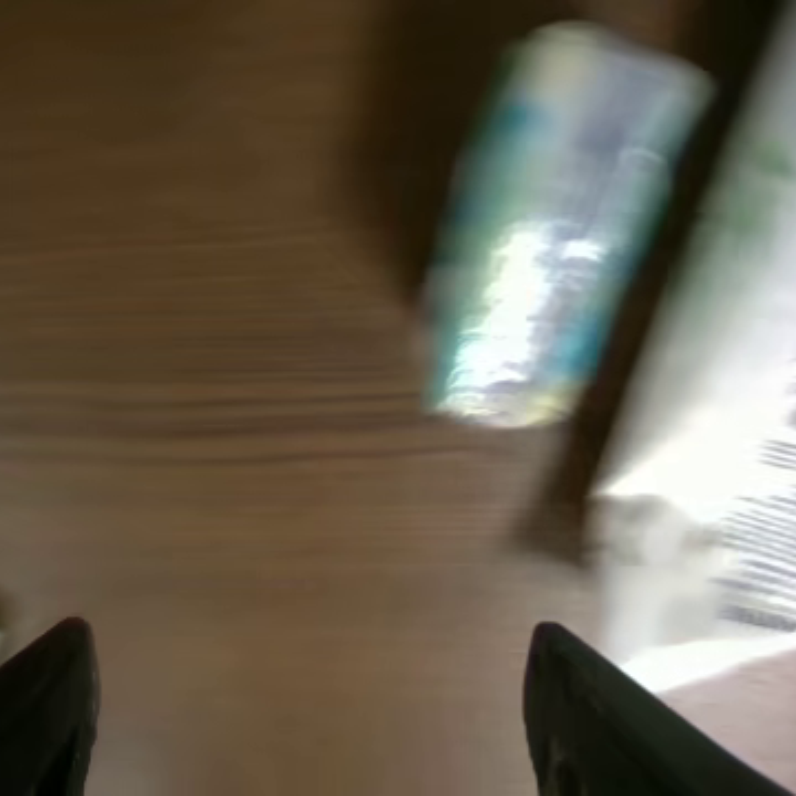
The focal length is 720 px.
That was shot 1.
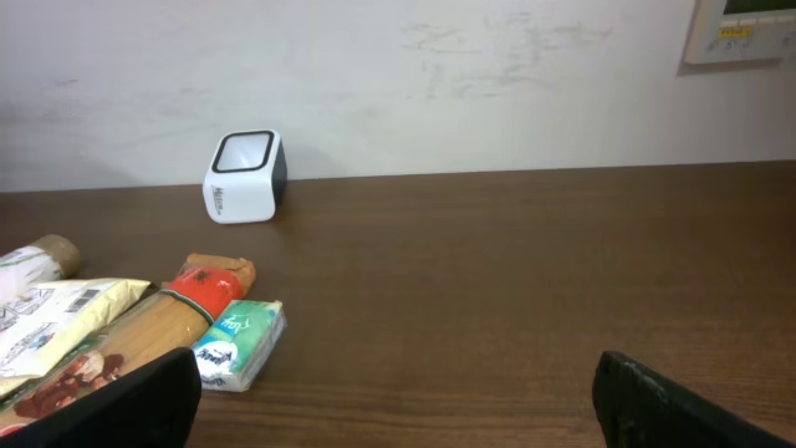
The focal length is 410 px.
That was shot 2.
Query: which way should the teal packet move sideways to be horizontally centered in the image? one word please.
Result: right
